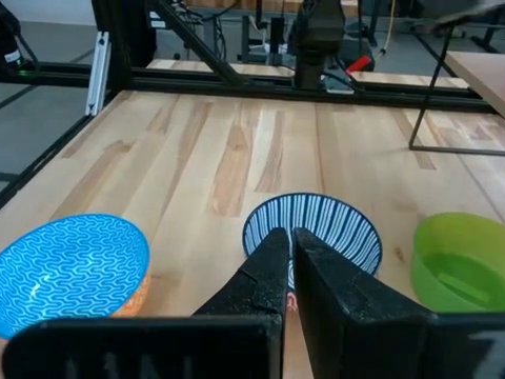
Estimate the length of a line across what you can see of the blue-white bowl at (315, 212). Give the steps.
Actual size ≈ 11.4 cm
Edges: (246, 219), (378, 239)
Size in pixels = √((378 - 246)² + (239 - 219)²) = 134 px
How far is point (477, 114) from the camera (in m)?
0.638
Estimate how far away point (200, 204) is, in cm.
40.4
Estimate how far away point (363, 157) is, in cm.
50.3
